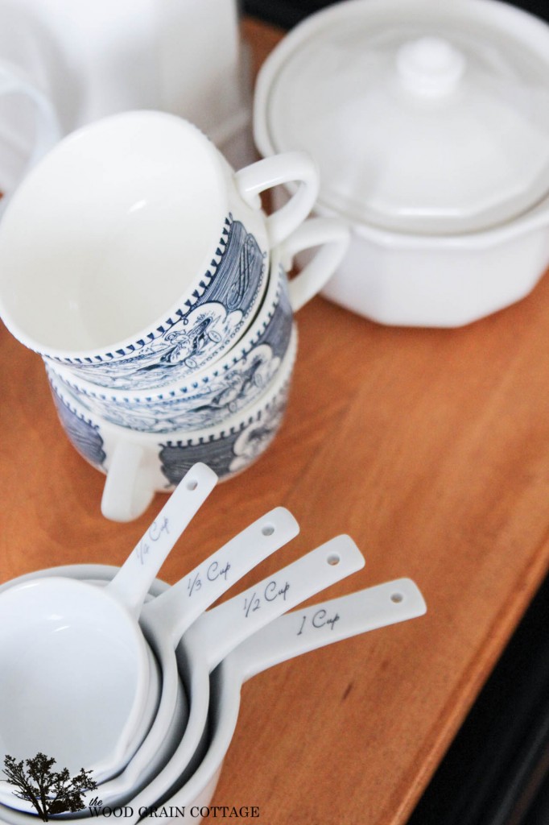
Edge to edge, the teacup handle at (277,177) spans 0.03 m.
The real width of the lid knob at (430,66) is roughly 0.03 m.
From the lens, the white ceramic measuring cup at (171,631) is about 0.42 m away.
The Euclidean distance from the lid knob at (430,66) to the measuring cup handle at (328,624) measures 0.25 m.
